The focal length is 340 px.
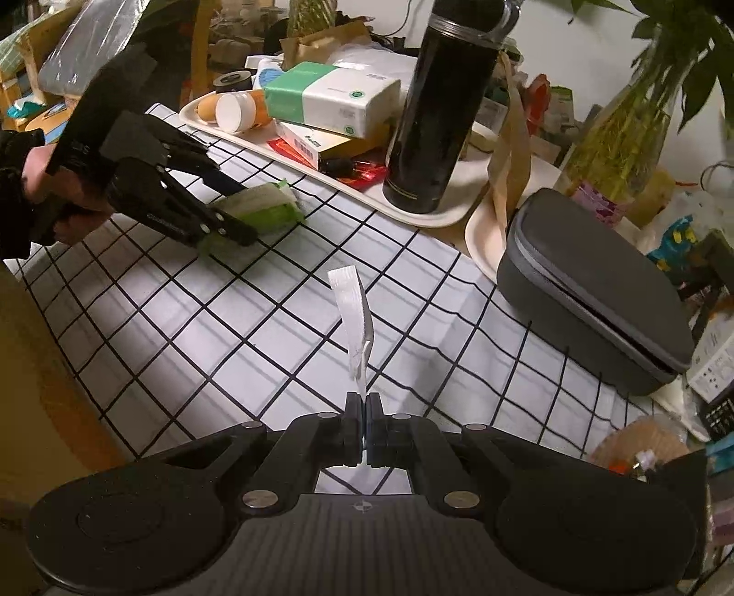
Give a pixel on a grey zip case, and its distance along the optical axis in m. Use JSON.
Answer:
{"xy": [592, 288], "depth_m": 0.216}

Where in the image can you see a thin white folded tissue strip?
(353, 316)

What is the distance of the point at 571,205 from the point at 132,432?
16.93 inches

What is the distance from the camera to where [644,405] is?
25.7 cm

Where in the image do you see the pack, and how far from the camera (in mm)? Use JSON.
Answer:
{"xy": [266, 206], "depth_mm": 288}

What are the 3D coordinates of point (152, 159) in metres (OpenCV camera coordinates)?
(-0.161, -0.122, 0.207)

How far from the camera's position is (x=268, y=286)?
27.3cm

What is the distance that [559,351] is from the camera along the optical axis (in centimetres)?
27.7

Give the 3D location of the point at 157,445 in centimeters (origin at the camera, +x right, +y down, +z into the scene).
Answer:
(-14.1, 8.7, 19.5)

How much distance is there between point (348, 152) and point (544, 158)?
0.46 meters

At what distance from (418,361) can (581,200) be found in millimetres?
294

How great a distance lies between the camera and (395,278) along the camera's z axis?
11.56 inches

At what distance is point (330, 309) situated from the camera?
0.27 m

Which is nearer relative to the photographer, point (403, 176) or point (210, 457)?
point (210, 457)

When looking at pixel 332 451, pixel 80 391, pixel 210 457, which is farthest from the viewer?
pixel 80 391

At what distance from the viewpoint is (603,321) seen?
21.6 centimetres

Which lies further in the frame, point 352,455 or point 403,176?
point 403,176

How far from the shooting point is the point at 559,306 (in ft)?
0.77

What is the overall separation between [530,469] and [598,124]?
1.390 feet

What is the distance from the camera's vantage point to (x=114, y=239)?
27.5 cm
